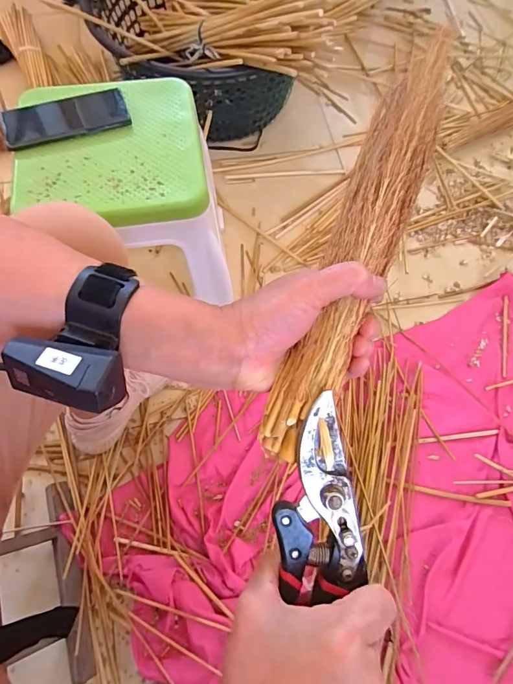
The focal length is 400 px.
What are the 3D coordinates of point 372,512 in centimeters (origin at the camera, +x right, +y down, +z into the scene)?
(18.6, 27.4, 64.3)

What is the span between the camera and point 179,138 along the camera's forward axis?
544 millimetres

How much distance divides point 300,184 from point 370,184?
72.7 centimetres

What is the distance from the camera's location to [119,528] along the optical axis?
0.653 m

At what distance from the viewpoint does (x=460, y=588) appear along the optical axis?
639 mm

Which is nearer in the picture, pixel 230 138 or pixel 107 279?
pixel 107 279

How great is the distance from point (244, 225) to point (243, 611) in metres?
0.797

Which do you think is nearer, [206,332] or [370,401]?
[206,332]

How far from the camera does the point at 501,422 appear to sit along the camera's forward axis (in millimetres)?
737

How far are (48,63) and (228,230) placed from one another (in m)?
0.711

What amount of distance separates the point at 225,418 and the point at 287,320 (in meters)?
0.516

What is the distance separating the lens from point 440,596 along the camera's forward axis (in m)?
0.632

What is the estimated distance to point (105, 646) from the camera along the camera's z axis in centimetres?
59.8

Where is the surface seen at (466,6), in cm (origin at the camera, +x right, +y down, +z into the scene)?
(65.0, -103.7, 123.8)

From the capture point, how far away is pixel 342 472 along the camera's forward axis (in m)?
0.249

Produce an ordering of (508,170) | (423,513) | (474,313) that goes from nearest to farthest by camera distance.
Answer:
(423,513) < (474,313) < (508,170)

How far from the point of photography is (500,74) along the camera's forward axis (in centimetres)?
112.9

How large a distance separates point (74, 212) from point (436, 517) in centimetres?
69.6

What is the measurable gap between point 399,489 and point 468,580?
168mm

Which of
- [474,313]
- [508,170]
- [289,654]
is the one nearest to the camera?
[289,654]

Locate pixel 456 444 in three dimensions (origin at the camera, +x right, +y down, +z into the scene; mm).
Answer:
(359, 183, 720)

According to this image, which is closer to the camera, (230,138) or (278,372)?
(278,372)

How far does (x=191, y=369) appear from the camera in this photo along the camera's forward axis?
254 millimetres
